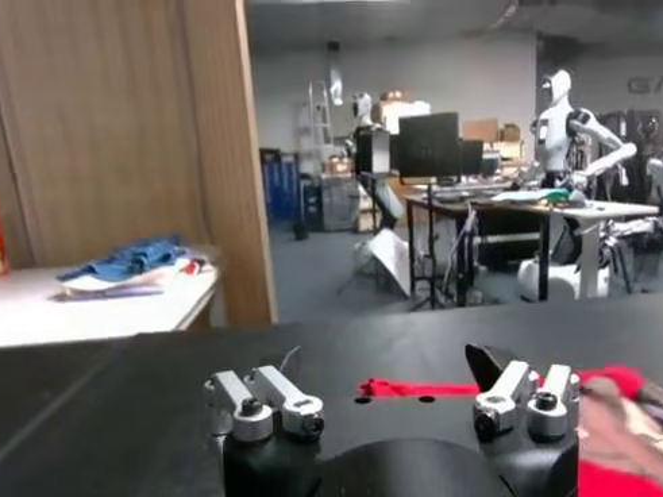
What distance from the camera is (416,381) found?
47.7cm

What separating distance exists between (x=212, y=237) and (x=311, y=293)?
2.202 m

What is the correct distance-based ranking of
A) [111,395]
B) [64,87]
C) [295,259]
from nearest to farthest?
[111,395], [64,87], [295,259]

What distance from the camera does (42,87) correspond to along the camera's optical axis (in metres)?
1.291

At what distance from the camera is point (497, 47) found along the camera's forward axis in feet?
21.570

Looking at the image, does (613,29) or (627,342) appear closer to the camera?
(627,342)

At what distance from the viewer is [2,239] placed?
3.964 ft

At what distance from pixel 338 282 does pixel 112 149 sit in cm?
264.5

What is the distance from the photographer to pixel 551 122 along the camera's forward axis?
2.692 meters

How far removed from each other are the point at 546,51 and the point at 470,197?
5.279 m

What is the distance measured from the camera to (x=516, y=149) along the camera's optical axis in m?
6.542

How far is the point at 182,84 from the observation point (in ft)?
4.543

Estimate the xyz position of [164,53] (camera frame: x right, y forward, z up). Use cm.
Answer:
(-49.4, 135.5, 57.9)

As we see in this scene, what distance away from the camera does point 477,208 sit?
7.295 feet

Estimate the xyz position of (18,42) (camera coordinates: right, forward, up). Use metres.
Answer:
(-0.840, 1.260, 0.554)

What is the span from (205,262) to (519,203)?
1.436m

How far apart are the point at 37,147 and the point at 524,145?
6.840m

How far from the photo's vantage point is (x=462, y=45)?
21.704ft

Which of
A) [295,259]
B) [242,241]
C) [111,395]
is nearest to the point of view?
[111,395]

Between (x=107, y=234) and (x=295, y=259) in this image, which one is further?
(x=295, y=259)

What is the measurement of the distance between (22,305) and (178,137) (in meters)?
0.697

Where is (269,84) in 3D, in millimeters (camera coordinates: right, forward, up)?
(-946, 6948, 2533)

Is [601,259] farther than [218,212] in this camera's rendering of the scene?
Yes
